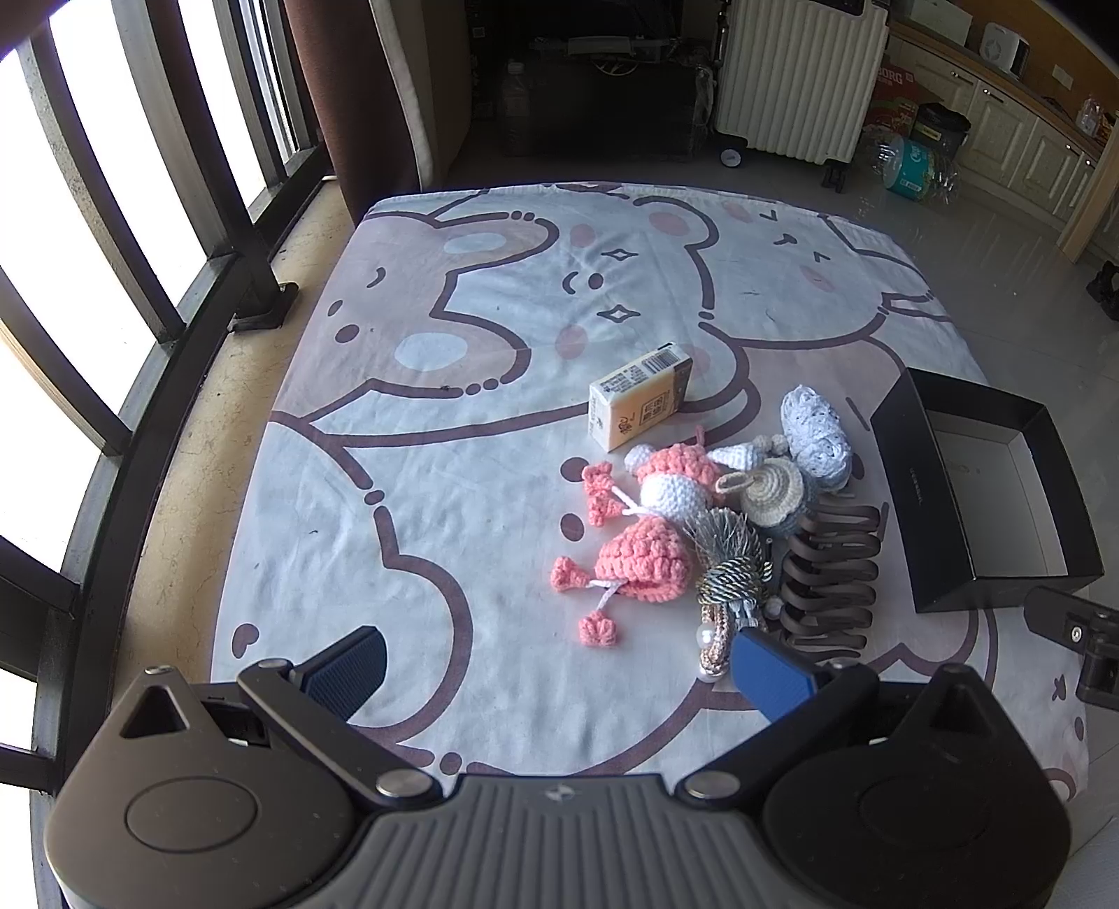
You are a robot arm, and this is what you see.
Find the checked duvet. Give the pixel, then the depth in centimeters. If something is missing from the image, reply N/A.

N/A

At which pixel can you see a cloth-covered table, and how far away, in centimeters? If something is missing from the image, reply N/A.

x=447, y=419, 38.2 centimetres

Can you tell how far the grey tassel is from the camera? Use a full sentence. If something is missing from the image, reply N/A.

The grey tassel lies at roughly 28.9 centimetres from the camera.

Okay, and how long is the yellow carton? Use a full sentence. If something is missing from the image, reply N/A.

The actual length of the yellow carton is close to 8.3 centimetres.

